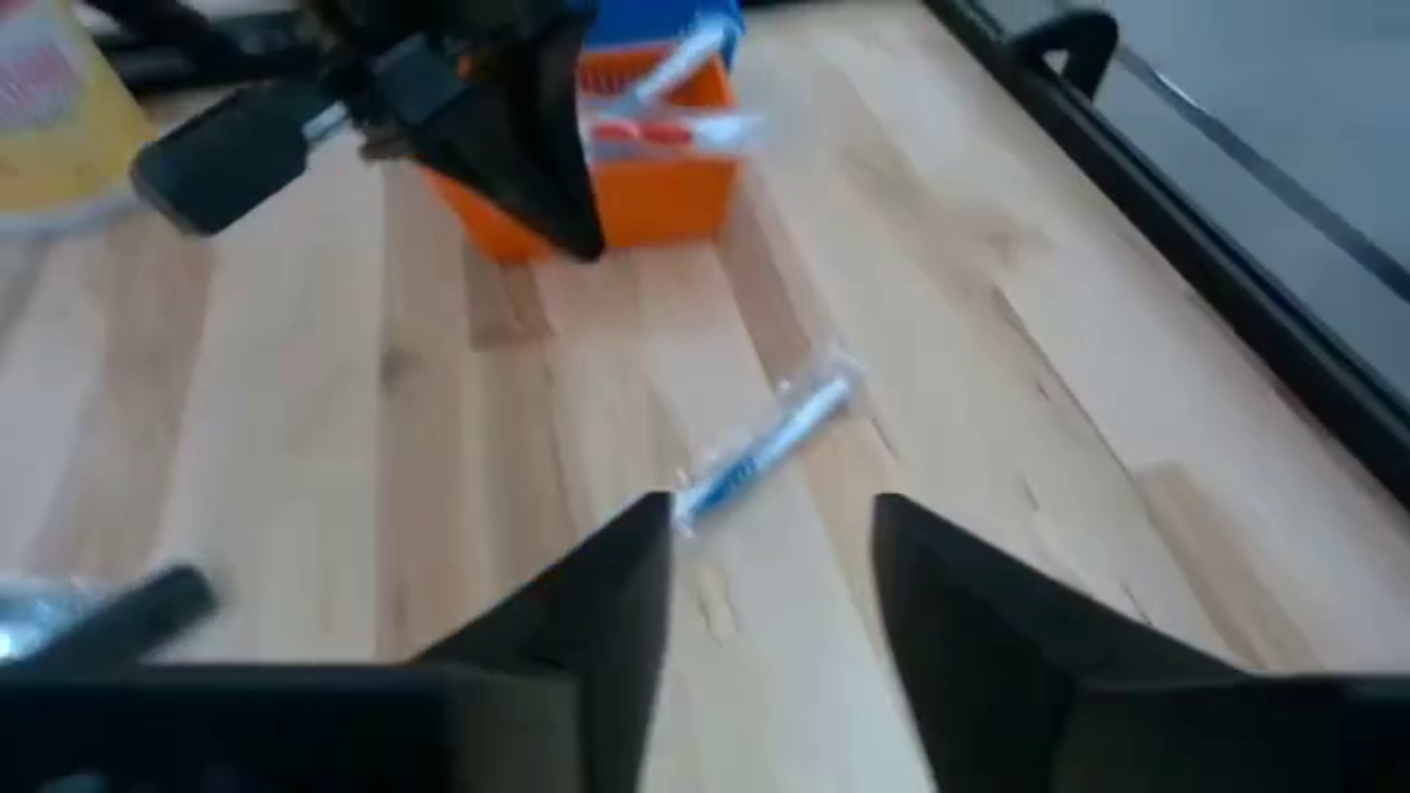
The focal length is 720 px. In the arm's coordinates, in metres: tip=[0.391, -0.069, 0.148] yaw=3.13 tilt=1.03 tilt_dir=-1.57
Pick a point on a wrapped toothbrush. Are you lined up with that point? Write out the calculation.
Wrapped toothbrush: at (765, 448)
Spot straight below the gripper: (748, 759)
Error right in the picture ≈ 0.012 m
Error up in the picture ≈ 0.121 m
Picture right, in the arm's axes = (cos(yaw), sin(yaw)) = (cos(3.13), sin(3.13)) = (-1.000, 0.012)
Picture up, in the arm's axes = (-sin(yaw), cos(yaw)) = (-0.012, -1.000)
Move = error right * picture right + error up * picture up = 0.012 * (-1.000, 0.012) + 0.121 * (-0.012, -1.000) = (-0.013, -0.121) m
New position = tip + move = (0.391, -0.069) + (-0.013, -0.121) = (0.378, -0.190) m
Distance to move = sqrt((-0.013)^2 + (-0.121)^2) = 0.122 m
Lined up (within 0.02 m)? 0.122 >= 0.02, so no
